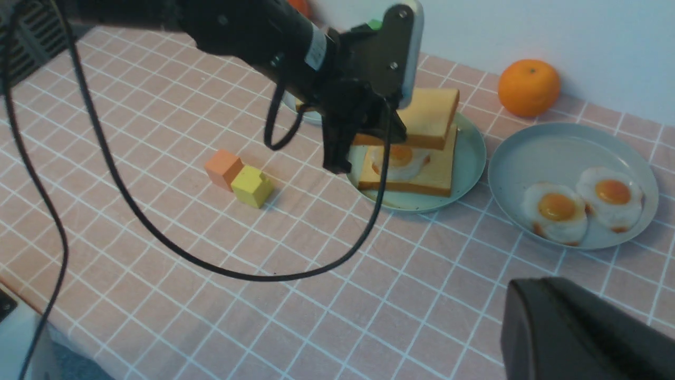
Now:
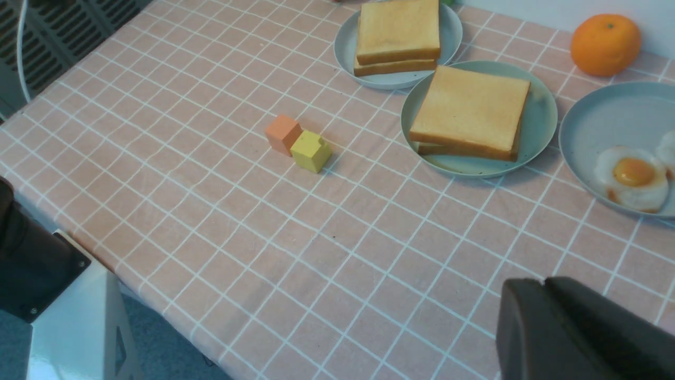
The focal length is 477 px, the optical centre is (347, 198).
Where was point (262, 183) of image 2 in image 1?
[201, 219]
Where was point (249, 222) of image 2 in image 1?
[186, 260]
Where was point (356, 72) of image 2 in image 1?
[298, 108]
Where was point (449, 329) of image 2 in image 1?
[388, 363]
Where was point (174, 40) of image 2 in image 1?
[112, 72]
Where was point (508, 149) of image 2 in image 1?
[443, 186]
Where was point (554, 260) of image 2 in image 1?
[486, 292]
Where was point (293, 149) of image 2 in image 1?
[233, 184]
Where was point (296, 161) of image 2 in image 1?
[237, 196]
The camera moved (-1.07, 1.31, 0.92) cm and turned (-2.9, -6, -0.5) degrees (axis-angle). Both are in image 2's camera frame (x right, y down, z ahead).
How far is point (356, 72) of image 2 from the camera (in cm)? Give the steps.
In image 1: (298, 108)
Lens distortion: small
Without the rotation = (298, 108) rotated by (2.9, 6, 0.5) degrees = (349, 83)
Disparity in y = 83 - 72 = 11 px
Pixels from centre = 83 - 198 = -115 px
Depth = (focal length * move down - pixels from centre * move ahead) / disparity = (477 * 1.31 - (-115) * 0.92) / 11 = (624.87 - (-105.8)) / 11 = 730.67 / 11 = 66.4 cm
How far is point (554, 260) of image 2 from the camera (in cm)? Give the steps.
In image 1: (486, 292)
Lens distortion: small
Without the rotation = (486, 292) rotated by (2.9, 6, 0.5) degrees = (540, 272)
Disparity in x = 540 - 554 = -14 px
Pixels from centre = 540 - 347 = 193 px
Depth = (focal length * move right - pixels from centre * move ahead) / disparity = (477 * (-1.07) - 193 * 0.92) / (-14) = (-510.39 - 177.56) / (-14) = -687.95 / (-14) = 49.1 cm
